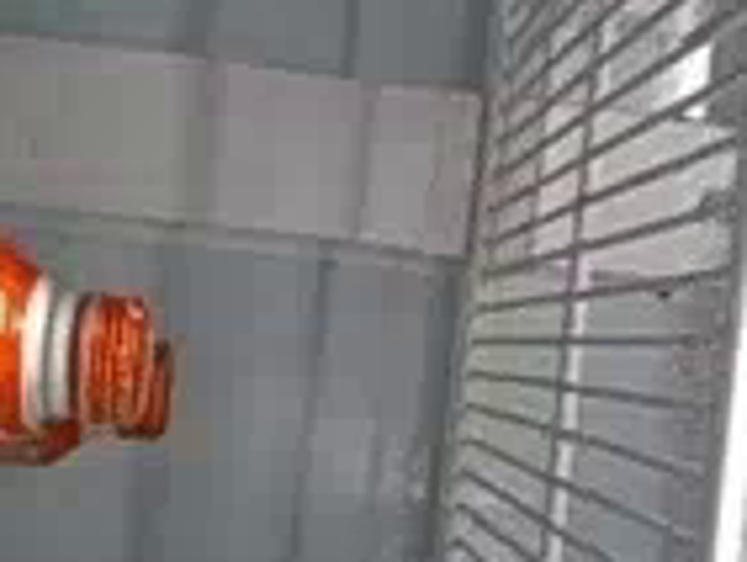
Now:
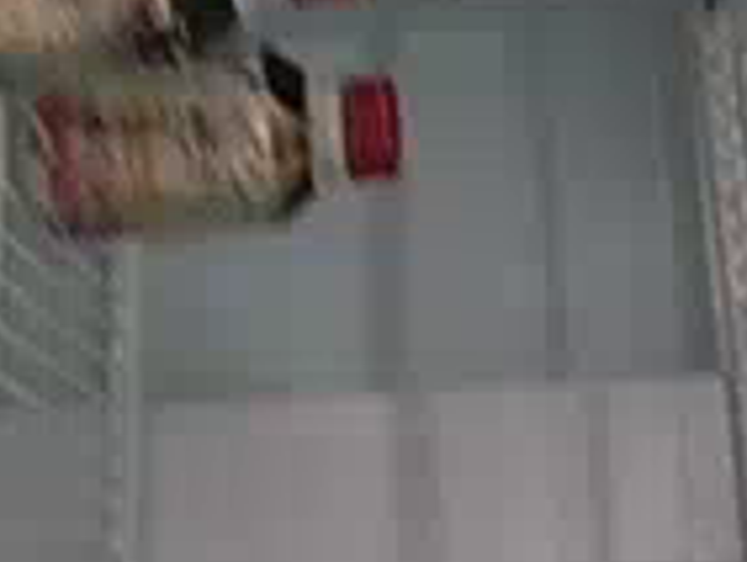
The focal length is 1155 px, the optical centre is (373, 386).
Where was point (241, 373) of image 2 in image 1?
[55, 14]
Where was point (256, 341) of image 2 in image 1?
out of view
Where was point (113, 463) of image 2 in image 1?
out of view
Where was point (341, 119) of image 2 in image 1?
out of view
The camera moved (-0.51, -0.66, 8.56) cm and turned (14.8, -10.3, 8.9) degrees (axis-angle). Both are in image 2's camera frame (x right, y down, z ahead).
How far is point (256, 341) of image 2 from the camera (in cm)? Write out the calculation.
Same point in image 1: out of view, so can't triangulate
Depth by eye ≈ 54.3 cm
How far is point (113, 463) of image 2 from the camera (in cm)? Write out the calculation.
Same point in image 1: out of view, so can't triangulate
Depth by eye ≈ 51.7 cm
